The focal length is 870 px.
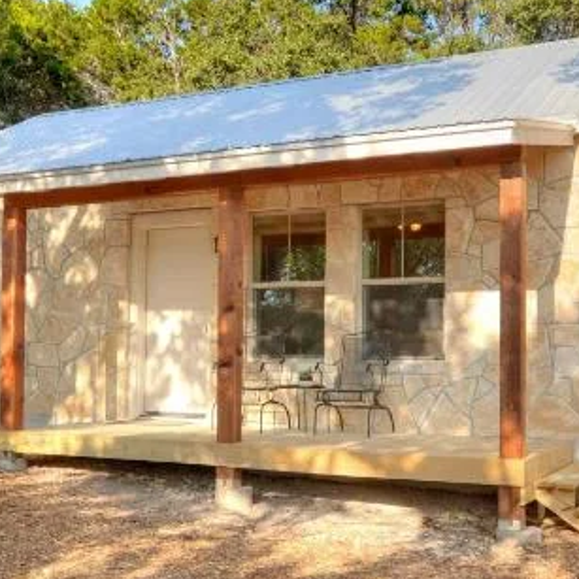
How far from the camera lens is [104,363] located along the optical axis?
9.06 metres

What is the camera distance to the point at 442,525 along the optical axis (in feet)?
20.0

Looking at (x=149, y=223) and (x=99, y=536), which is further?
(x=149, y=223)

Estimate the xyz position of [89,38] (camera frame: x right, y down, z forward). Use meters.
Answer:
(-5.09, -6.38, 22.57)

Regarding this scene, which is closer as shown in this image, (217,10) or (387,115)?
(387,115)

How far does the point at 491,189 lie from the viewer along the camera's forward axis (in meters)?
7.41

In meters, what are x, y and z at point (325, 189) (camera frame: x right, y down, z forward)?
(0.34, -0.93, 8.13)

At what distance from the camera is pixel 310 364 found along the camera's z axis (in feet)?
26.8

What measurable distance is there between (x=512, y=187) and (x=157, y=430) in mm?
3805

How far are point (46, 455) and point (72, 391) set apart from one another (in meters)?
1.33

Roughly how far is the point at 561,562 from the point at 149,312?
17.2 feet

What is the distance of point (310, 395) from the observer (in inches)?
317

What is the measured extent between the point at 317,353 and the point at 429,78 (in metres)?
3.40

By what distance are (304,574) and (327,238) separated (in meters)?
3.79

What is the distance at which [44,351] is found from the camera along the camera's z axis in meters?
9.58

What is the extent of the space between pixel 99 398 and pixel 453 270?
3.96 metres

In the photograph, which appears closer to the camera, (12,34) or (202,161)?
(202,161)

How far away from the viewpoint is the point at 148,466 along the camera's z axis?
7.91 meters

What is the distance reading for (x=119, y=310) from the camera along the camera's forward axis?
9176 millimetres

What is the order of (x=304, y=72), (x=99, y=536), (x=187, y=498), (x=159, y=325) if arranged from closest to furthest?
(x=99, y=536) < (x=187, y=498) < (x=159, y=325) < (x=304, y=72)

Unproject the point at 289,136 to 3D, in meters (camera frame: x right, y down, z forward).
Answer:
(0.00, -1.33, 7.64)

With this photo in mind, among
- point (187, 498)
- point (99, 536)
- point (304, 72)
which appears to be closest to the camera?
point (99, 536)

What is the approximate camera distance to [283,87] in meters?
10.6
